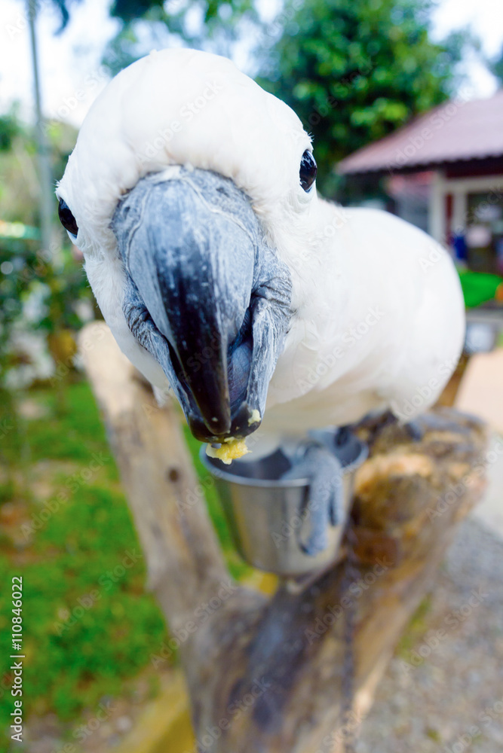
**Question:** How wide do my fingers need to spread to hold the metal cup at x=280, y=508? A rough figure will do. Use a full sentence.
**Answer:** The width of the metal cup at x=280, y=508 is 95mm.

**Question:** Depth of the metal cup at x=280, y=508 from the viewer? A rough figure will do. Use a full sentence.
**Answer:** The distance from the camera to the metal cup at x=280, y=508 is 388mm.

